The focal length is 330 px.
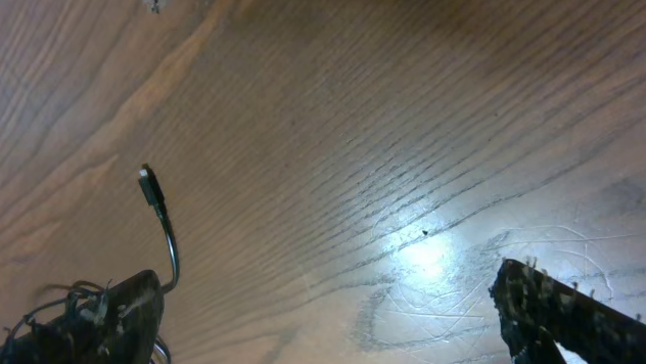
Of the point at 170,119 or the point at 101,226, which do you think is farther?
the point at 101,226

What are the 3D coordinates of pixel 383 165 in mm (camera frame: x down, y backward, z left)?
(-10, -187, -34)

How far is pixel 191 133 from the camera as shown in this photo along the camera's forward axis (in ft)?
0.715

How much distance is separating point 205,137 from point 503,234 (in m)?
0.187

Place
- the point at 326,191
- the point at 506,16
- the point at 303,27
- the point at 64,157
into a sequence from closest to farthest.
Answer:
the point at 506,16, the point at 303,27, the point at 326,191, the point at 64,157

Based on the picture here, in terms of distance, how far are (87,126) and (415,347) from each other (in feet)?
0.927

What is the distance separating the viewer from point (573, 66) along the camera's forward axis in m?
0.147

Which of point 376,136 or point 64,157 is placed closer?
point 376,136

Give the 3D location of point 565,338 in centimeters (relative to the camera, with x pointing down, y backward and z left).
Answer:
(3.3, -6.9, -5.1)

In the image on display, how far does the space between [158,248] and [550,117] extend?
0.901ft

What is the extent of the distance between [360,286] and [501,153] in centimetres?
11.7

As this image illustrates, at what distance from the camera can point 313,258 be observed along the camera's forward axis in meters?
0.222

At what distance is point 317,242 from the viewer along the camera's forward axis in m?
0.217

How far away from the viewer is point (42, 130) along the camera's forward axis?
0.258m

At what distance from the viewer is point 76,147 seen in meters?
0.253

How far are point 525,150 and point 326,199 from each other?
109mm

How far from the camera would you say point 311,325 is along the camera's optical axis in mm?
242

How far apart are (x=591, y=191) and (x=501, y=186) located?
0.129ft

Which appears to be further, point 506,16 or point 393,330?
point 393,330

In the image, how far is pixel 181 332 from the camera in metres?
0.290

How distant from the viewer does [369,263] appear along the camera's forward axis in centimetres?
21.0

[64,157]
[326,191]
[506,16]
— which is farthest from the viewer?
[64,157]

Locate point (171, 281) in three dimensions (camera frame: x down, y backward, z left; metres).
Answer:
(0.082, -0.272, 0.126)
